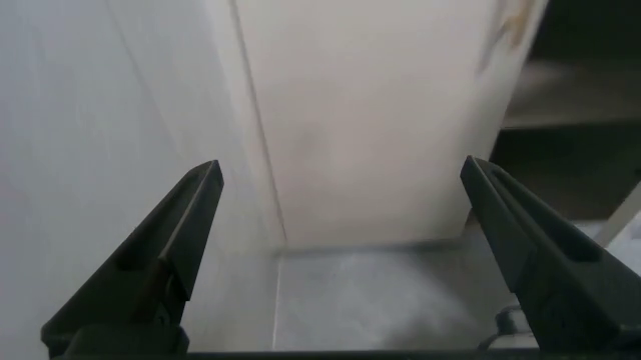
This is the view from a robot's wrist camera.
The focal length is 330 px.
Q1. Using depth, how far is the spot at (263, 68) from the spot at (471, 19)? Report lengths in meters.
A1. 0.268 meters

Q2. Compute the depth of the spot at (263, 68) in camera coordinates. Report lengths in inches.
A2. 17.1 inches

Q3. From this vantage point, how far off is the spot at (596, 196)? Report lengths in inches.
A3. 27.3 inches

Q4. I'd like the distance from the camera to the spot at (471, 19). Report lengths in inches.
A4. 15.5 inches

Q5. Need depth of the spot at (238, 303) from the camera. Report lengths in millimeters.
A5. 457 millimeters

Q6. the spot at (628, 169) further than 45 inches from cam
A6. nope

